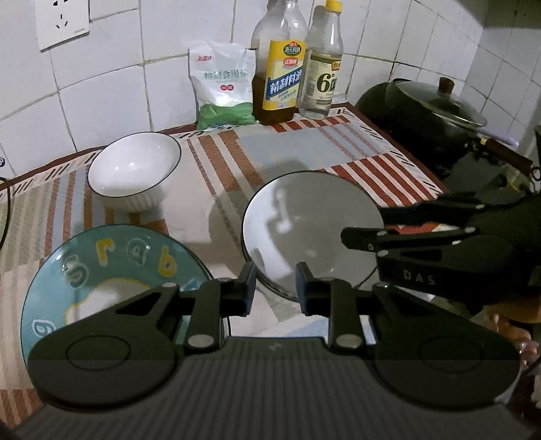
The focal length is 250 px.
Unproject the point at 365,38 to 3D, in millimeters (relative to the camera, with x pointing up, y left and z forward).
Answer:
(396, -213, 458)

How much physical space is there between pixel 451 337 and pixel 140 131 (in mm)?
483

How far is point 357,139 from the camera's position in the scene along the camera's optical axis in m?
0.463

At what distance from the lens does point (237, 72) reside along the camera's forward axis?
0.377m

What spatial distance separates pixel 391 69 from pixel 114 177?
69.4 centimetres

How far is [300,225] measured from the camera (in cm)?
21.0

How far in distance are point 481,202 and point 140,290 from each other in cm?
29.3

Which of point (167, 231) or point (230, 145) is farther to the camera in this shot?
point (230, 145)

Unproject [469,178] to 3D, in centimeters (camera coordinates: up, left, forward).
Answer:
(8.7, -54.4, 53.9)

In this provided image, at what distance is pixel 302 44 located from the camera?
358 millimetres

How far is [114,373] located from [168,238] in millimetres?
176

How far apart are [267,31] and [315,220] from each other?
1.078 ft

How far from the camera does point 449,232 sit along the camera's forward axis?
0.125 m

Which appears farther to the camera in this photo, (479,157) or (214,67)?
(479,157)

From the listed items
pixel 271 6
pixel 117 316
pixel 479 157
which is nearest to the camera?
pixel 117 316

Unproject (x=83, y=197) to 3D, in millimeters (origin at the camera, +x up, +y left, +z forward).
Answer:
(18, 269, 284)

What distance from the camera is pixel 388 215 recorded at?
7.74 inches

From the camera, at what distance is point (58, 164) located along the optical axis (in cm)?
31.9

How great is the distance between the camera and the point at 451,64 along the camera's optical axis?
2.152 ft

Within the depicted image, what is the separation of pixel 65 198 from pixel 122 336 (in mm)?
349

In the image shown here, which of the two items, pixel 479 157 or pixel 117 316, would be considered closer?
pixel 117 316

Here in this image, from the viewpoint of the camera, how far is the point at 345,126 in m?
0.492

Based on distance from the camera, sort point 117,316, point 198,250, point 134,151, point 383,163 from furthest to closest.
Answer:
point 383,163, point 134,151, point 198,250, point 117,316
